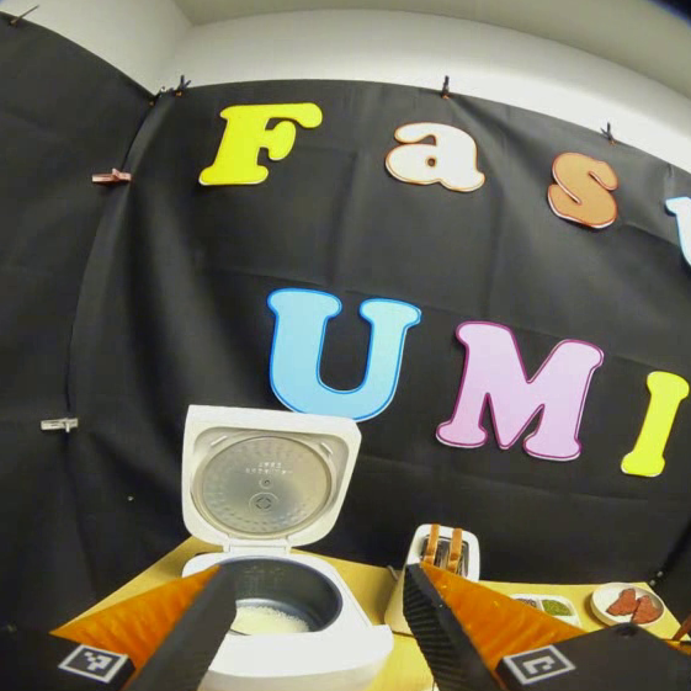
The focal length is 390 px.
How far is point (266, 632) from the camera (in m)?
0.49
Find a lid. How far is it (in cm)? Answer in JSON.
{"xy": [266, 456], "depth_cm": 52.1}
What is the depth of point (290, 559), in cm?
55.7
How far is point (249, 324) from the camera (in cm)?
85.2
